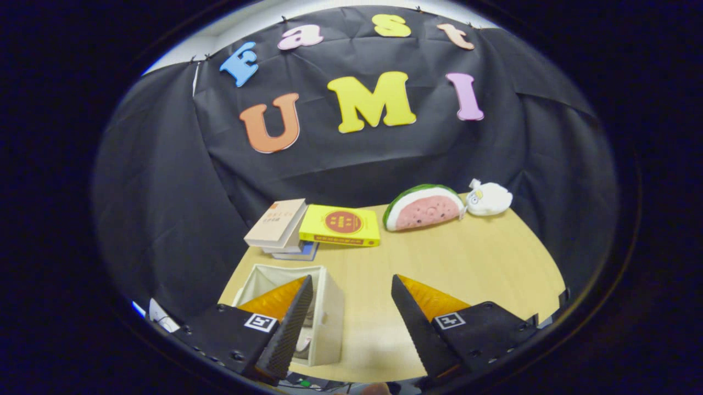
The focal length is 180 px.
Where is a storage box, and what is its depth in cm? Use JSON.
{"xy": [269, 277], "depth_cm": 38.2}
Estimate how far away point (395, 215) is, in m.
0.603
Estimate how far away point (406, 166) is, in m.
0.820
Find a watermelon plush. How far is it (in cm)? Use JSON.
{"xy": [428, 204], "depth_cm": 56.9}
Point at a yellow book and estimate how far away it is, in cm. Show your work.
Pixel: (338, 225)
Edges: (302, 222), (378, 229)
Size in the image = √((378 - 302)² + (229 - 222)²) = 76 px
Real size ≈ 26.7 cm
Distance = focal length · real size / size in the image = 180 · 26.7 / 76 = 63.2 cm
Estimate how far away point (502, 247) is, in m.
0.418
